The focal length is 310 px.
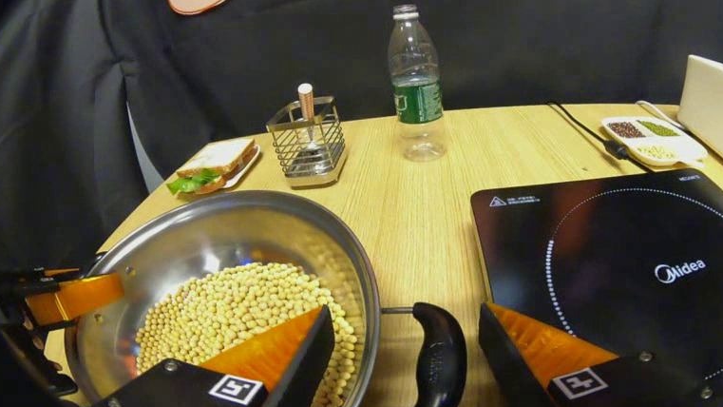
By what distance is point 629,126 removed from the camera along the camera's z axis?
31.6cm

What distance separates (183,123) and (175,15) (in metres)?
0.294

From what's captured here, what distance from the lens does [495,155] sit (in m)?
0.359

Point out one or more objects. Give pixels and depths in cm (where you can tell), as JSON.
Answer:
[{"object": "wire basket", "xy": [307, 142]}, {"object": "black induction cooktop", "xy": [645, 270], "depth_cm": 12.4}, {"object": "pot", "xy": [208, 237], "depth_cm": 26.9}, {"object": "water bottle", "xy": [415, 87]}, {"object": "black cable", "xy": [615, 150]}]

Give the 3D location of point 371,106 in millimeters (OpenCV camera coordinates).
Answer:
(16, -222, 585)

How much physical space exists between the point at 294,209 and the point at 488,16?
51.5 cm

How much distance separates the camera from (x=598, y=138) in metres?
0.307

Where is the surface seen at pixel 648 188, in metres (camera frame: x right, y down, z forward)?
(0.250, -0.008, 0.178)

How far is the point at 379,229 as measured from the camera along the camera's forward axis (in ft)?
0.967

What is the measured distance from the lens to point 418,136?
1.191ft

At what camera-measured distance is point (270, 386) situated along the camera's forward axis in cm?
8.4

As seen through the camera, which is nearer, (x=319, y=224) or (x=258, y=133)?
(x=319, y=224)

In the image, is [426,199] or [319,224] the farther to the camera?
[426,199]

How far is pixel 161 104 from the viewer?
57.4 cm

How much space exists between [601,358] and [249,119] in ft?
2.309

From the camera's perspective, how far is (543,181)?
0.962ft

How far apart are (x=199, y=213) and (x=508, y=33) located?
23.24 inches

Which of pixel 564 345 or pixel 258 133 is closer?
pixel 564 345
